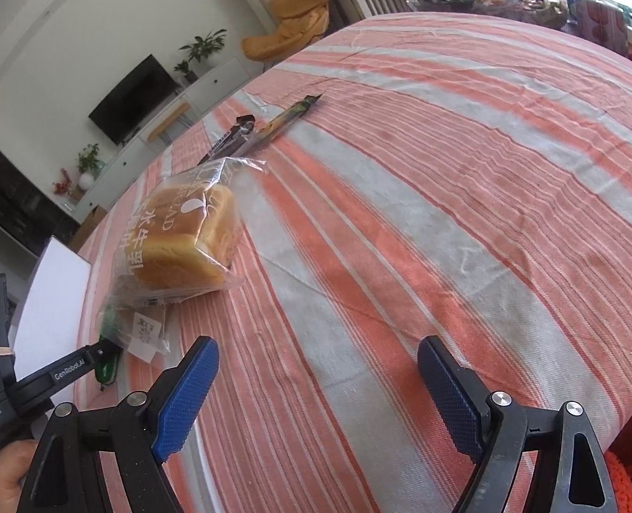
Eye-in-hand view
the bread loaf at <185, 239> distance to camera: 6 inches
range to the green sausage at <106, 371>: 8 inches
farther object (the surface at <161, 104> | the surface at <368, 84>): The surface at <161, 104>
